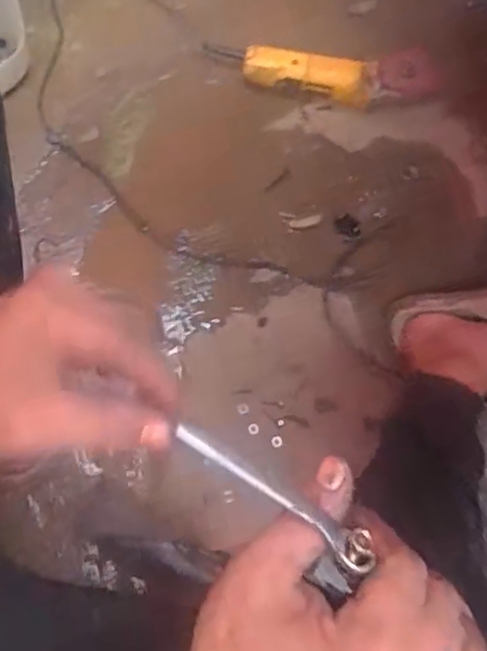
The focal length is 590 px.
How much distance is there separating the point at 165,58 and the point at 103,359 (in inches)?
31.48

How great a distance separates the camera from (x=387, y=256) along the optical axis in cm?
86.0

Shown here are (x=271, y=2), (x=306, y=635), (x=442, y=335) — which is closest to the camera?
(x=306, y=635)

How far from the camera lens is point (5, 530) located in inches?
21.79

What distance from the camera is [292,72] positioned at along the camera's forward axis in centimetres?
87.5

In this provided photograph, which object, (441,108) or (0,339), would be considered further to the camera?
(441,108)

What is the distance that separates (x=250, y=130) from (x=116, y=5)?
361 millimetres

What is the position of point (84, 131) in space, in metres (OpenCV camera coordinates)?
(-0.250, -0.305, 0.873)

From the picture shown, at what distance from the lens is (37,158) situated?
0.855 metres

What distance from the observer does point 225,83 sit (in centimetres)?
92.2

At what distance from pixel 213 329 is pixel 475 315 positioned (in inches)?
12.71

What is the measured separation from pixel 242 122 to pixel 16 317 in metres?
0.732

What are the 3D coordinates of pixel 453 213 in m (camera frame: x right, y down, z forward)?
(0.304, -0.172, 0.889)

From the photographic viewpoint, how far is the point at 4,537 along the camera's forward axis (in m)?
0.551

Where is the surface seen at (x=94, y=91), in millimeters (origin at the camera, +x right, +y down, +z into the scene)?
(-241, -379, 883)

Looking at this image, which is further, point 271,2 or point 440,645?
point 271,2

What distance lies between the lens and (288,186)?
879 millimetres

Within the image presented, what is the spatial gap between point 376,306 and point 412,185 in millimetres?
207

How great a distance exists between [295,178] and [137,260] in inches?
10.55

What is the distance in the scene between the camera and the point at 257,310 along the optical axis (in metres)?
0.836

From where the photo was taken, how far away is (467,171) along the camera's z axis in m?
0.909

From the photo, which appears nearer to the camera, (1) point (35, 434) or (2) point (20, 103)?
(1) point (35, 434)

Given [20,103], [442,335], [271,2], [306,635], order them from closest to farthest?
[306,635] → [442,335] → [20,103] → [271,2]
